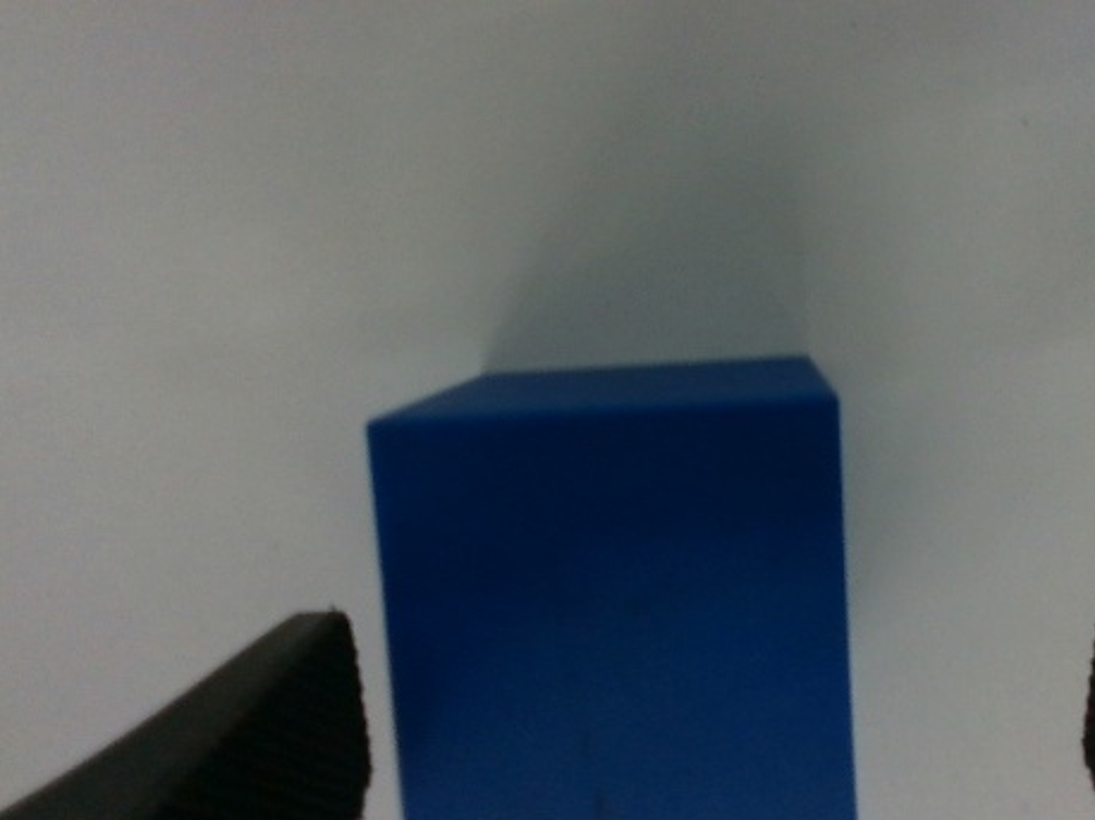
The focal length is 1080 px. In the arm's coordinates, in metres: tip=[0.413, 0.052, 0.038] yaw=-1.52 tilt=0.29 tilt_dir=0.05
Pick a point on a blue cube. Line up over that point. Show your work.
Blue cube: pixel (610, 606)
Going straight down, the gripper lands at: (737, 711)
Offset right in the picture: about -0.014 m
Offset up in the picture: about 0.013 m
Picture right, in the arm's axes = (cos(yaw), sin(yaw)) = (cos(-1.52), sin(-1.52)) = (0.051, -0.999)
Picture up, in the arm's axes = (-sin(yaw), cos(yaw)) = (0.999, 0.051)
Move = offset right * picture right + offset up * picture up = -0.014 * (0.051, -0.999) + 0.013 * (0.999, 0.051) = (0.012, 0.015) m
Target = tip + move = (0.413, 0.052) + (0.012, 0.015) = (0.425, 0.067) m
Distance to move = sqrt(0.012^2 + 0.015^2) = 0.019 m
Lined up before moving (within 0.02 m)? 0.019 < 0.02, so yes
